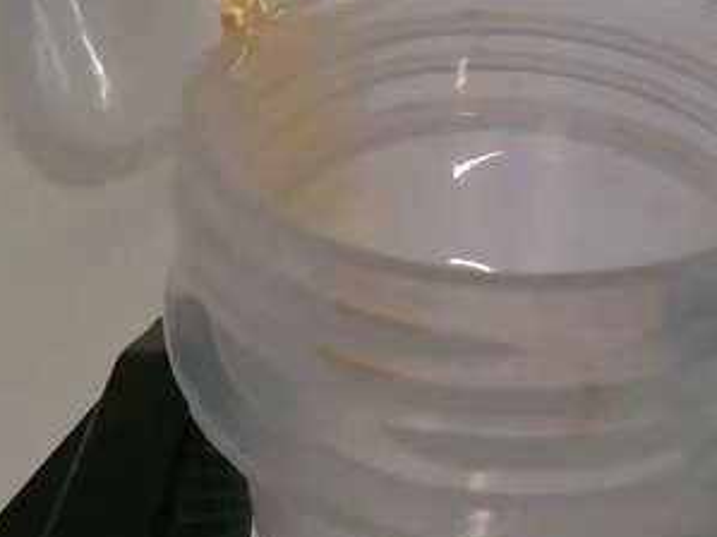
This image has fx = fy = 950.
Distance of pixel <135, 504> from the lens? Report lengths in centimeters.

6.5 centimeters

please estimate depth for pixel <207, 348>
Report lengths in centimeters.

7.3 centimeters

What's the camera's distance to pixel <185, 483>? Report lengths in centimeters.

6.6 centimeters

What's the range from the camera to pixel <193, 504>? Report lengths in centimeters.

6.7 centimeters

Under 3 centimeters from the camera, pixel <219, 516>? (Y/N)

N

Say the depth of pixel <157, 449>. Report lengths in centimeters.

6.8 centimeters

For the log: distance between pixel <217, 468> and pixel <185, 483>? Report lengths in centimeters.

0.4 centimeters

